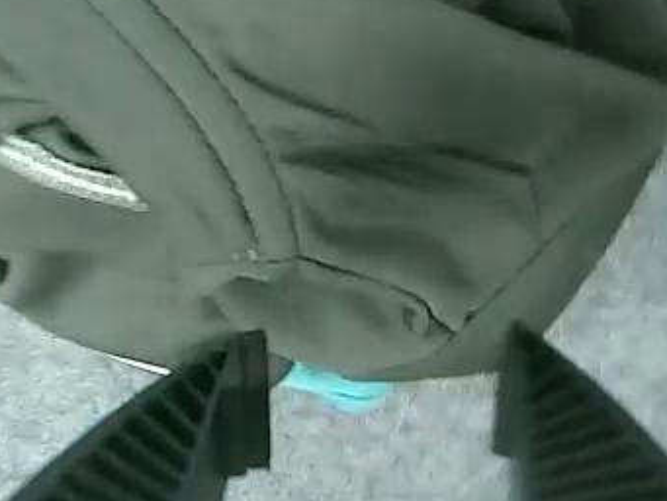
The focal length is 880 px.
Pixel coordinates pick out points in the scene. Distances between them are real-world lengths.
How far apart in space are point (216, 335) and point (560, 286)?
2.90 inches

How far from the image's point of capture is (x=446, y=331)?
0.589 feet

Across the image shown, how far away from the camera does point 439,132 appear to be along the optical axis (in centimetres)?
16.0

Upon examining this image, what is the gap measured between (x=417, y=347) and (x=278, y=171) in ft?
0.17

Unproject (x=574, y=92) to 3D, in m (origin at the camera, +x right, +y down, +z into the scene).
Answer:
(0.045, -0.029, 0.165)

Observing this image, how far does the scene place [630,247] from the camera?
0.21m

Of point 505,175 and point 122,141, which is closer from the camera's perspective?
point 122,141

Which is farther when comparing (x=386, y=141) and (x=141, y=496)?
(x=386, y=141)

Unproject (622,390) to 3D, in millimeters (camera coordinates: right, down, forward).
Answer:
(70, 33, 216)

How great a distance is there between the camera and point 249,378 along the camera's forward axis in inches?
4.91

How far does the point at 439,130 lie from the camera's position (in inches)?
6.29

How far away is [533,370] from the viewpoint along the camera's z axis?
0.398ft

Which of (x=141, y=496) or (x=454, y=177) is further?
(x=454, y=177)

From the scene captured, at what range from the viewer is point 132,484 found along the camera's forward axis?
0.324 ft

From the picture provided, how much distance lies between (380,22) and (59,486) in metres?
0.09

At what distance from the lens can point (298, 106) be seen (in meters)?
0.15

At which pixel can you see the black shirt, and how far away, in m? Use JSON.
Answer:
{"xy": [286, 126], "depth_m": 0.148}

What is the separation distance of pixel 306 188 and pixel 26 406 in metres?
0.12
